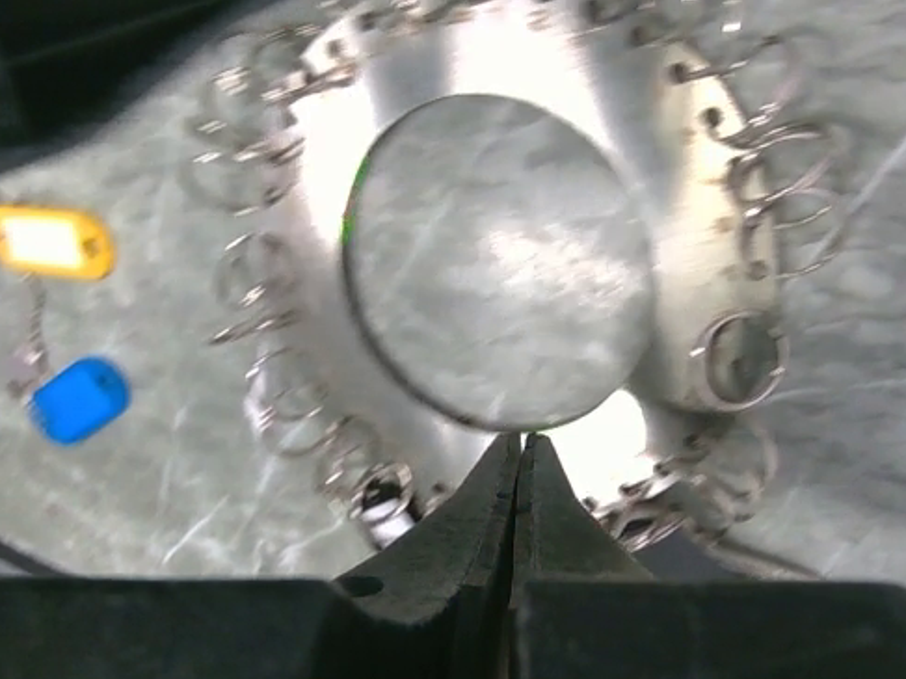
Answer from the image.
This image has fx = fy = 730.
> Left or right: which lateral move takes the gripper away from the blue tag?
right
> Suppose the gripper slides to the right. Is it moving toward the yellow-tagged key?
no
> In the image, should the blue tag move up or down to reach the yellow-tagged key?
up
